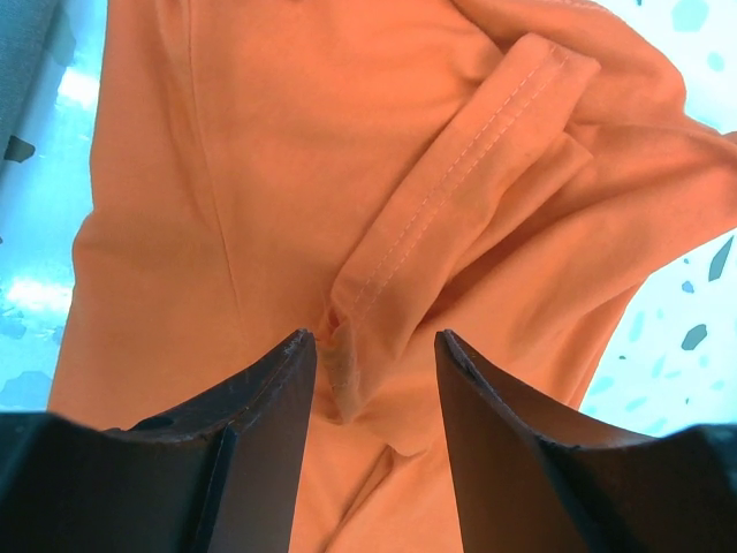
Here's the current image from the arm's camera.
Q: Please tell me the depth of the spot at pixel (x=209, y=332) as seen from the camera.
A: 17.1 centimetres
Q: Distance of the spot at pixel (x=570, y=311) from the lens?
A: 18.9 centimetres
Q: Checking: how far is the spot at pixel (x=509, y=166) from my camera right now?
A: 16.6 centimetres
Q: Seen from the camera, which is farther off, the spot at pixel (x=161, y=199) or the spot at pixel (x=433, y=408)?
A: The spot at pixel (x=433, y=408)
